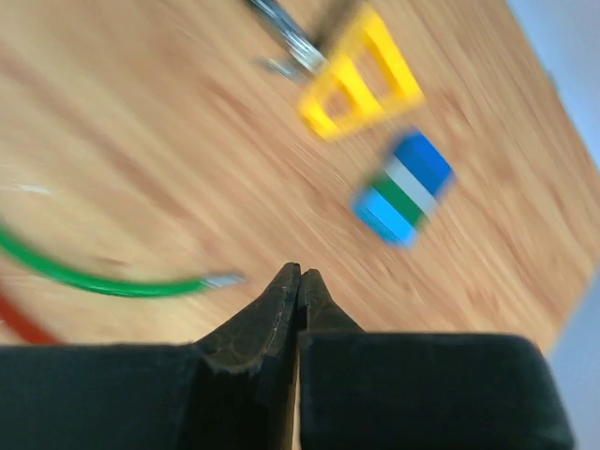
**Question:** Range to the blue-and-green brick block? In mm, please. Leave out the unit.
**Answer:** 388

